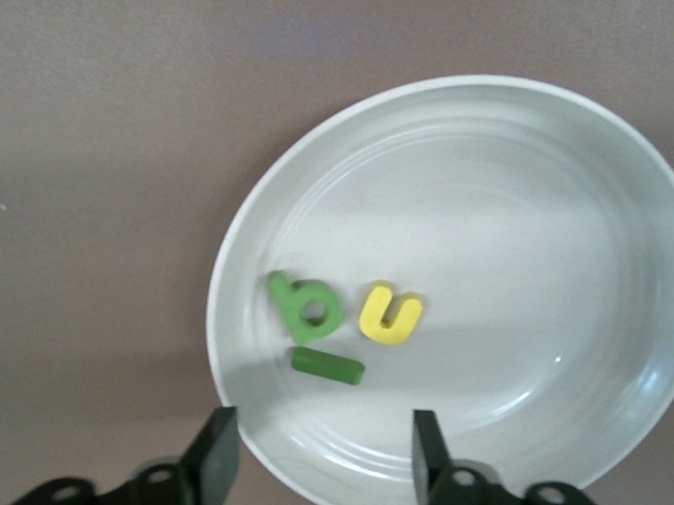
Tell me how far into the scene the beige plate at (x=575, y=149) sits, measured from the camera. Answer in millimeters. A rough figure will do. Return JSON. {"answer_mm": 175}
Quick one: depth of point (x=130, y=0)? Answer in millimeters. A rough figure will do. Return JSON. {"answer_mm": 173}
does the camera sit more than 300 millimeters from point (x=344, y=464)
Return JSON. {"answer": false}
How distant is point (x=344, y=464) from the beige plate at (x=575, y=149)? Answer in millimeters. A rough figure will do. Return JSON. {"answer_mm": 170}
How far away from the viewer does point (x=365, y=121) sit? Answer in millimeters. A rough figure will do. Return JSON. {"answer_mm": 166}
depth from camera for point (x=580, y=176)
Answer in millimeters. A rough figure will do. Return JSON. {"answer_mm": 182}
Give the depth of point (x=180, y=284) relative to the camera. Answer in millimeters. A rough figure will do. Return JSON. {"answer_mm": 205}
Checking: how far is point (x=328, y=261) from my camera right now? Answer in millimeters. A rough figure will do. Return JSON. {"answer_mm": 198}
